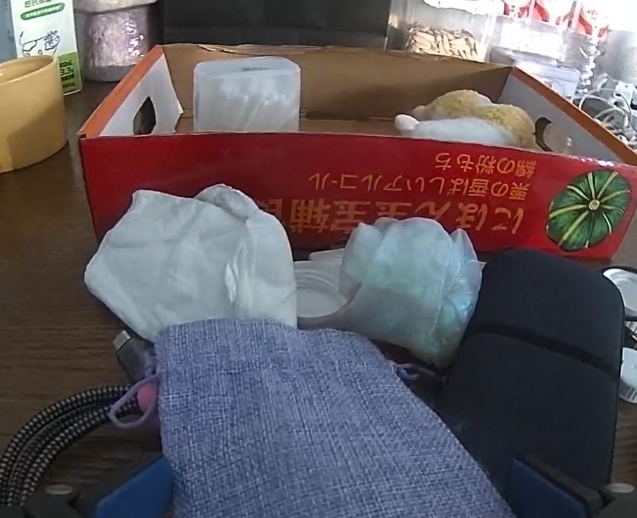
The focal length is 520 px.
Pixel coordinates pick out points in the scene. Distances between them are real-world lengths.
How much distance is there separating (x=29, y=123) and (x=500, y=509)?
16.25 inches

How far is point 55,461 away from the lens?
0.169m

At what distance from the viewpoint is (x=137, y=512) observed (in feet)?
0.343

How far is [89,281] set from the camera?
0.238 metres

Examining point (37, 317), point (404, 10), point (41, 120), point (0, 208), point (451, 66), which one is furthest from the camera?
point (404, 10)

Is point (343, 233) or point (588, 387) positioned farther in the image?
point (343, 233)

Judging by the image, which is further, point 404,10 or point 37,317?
point 404,10

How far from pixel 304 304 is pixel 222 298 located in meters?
0.036

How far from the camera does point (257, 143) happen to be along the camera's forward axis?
0.249 metres

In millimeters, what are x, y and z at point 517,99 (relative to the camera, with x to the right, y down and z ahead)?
(180, -152, 445)

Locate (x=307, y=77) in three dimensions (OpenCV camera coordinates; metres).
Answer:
(-0.011, -0.164, 0.452)

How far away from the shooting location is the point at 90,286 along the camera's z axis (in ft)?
0.778

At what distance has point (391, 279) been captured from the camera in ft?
0.653

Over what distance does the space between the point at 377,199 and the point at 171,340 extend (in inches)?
5.45

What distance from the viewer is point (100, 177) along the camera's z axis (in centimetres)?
25.0

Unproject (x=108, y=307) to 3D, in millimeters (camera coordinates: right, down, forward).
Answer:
(-99, 20, 232)

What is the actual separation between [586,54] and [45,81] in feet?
2.187

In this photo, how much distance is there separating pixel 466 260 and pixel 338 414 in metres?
0.093

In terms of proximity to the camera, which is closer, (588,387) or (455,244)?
(588,387)

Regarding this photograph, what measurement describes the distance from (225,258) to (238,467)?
0.352 feet

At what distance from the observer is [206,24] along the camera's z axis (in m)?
0.554

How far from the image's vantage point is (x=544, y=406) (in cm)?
17.1

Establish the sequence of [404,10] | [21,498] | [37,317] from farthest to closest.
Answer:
[404,10]
[37,317]
[21,498]
